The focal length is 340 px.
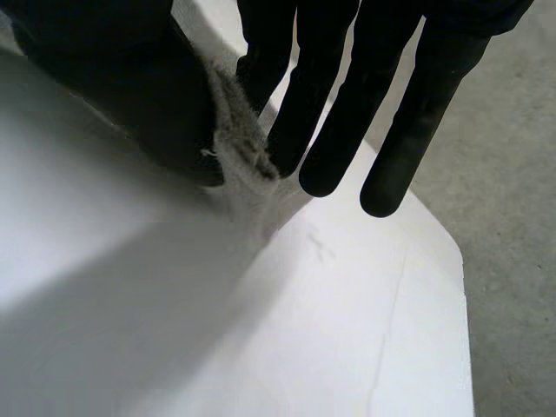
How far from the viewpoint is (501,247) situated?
63.5cm

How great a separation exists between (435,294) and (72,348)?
425 mm

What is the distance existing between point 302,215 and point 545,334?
2.054 ft

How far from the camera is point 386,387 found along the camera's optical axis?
0.284m

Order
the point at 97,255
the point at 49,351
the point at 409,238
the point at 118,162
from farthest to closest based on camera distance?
the point at 409,238, the point at 118,162, the point at 97,255, the point at 49,351

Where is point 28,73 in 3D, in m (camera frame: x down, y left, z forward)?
(-0.094, 0.175, 0.241)

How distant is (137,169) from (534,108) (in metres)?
0.603

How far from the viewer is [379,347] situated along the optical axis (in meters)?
0.310

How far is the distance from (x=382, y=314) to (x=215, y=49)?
380 mm

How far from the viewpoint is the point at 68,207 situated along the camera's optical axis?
0.204m

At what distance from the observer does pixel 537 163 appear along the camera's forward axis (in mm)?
564

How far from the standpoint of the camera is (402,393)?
0.293 meters

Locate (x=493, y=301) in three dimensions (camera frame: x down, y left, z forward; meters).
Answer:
(0.192, -0.436, 0.677)

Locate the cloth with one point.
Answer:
(239,152)

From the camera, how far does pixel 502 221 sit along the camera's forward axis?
61.8 centimetres

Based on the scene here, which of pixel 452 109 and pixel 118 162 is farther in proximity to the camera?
pixel 452 109

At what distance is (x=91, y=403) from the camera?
15.6cm

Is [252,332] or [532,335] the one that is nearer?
[252,332]
